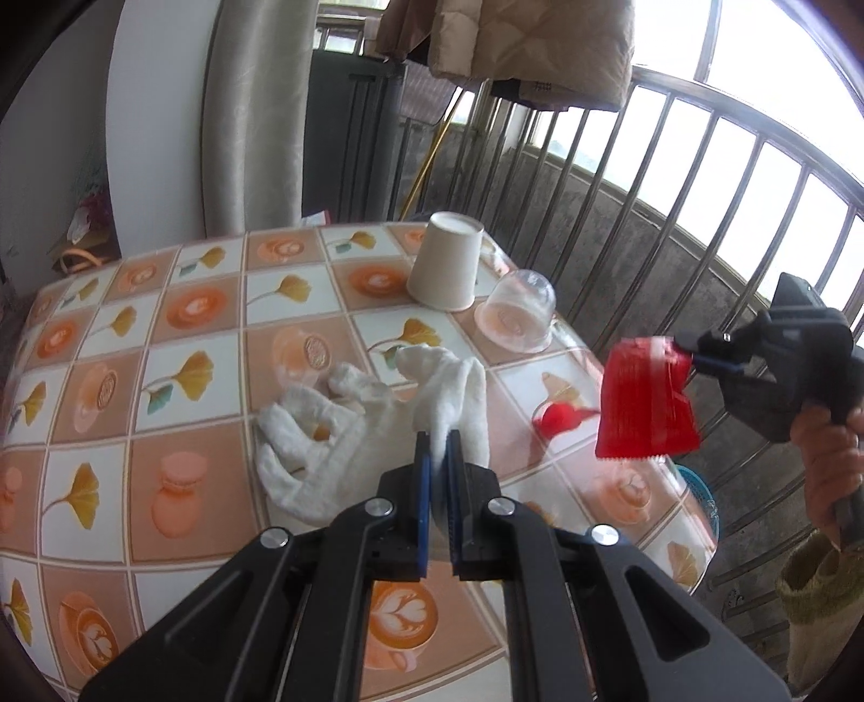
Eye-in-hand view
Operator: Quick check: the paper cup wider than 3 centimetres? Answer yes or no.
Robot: yes
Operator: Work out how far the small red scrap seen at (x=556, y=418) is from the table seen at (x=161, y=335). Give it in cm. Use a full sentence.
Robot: The small red scrap and the table are 34.4 centimetres apart.
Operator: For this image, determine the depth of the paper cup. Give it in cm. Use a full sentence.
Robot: From where the picture was taken, the paper cup is about 29.9 centimetres away.
